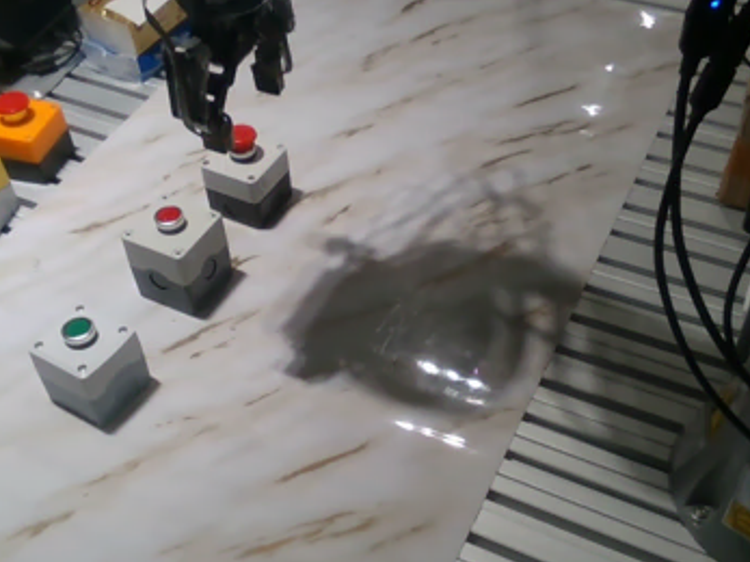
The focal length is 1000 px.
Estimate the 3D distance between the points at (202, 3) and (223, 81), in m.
0.064
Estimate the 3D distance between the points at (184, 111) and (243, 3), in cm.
9.5
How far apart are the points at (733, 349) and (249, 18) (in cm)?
44.9
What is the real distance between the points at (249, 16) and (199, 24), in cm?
5.2
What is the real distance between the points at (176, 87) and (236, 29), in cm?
6.9
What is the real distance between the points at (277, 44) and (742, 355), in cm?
44.7
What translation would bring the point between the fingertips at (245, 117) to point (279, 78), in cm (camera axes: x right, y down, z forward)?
2.8, -3.6, 1.1
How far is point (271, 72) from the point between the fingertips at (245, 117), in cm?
4.7
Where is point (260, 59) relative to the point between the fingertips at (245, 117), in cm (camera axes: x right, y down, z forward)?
1.2, -5.1, 0.4
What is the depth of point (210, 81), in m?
0.778
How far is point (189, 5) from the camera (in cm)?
73.8
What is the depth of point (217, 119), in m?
0.795
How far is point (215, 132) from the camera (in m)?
0.801
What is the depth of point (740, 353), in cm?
72.3
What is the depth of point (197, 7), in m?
0.735
